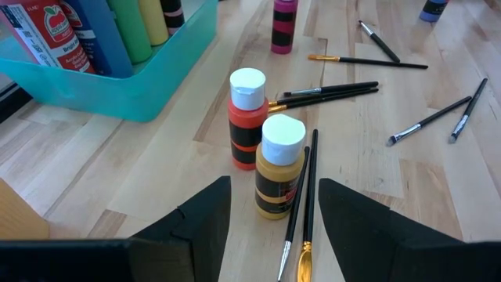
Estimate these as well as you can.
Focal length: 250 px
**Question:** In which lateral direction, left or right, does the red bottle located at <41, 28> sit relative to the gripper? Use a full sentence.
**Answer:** With the gripper as reference, the red bottle located at <41, 28> sits to the left.

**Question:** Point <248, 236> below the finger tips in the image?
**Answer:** Yes.

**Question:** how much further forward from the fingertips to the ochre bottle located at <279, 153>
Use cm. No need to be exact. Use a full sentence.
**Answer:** The gripper's remaining advance to be level with the ochre bottle located at <279, 153> is 5 centimeters.

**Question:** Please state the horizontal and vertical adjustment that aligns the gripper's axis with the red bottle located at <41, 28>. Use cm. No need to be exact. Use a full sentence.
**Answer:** In the end effector's frame, pointing the fingers straight at the red bottle located at <41, 28> calls for a shift of 22 centimeters to the left and 8 centimeters up.

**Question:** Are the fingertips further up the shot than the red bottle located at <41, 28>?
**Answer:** No.

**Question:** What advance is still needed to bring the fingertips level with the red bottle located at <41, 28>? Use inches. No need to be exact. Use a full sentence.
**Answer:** Moving straight along its axis, the tool tip reaches the level of the red bottle located at <41, 28> after 7 inches.

